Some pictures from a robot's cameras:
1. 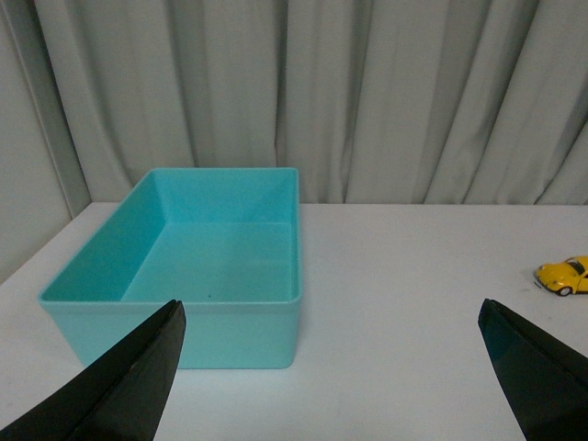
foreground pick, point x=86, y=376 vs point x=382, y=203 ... point x=86, y=376
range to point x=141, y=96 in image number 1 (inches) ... 22.5
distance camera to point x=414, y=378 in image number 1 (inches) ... 14.9
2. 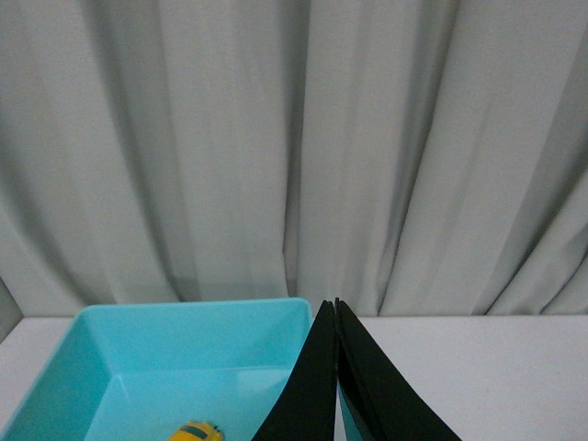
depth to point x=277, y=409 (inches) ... 2.5
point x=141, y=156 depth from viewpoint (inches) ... 14.6
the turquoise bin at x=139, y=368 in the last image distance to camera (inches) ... 16.9
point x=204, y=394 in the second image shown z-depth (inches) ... 16.1
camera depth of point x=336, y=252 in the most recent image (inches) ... 17.2
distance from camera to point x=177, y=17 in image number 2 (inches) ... 11.3
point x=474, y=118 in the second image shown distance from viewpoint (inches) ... 12.9
